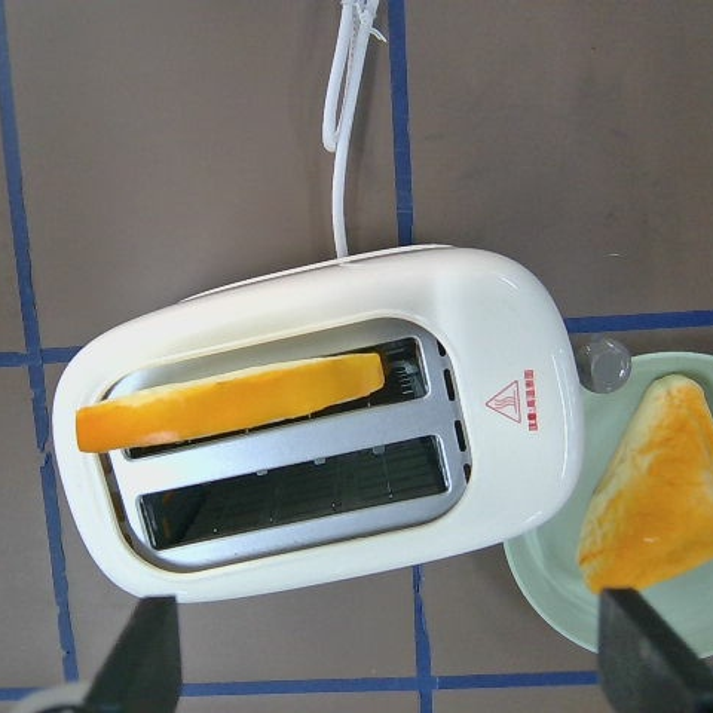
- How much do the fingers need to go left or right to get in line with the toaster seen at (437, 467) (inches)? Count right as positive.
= 1.3
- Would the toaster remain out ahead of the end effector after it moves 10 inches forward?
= No
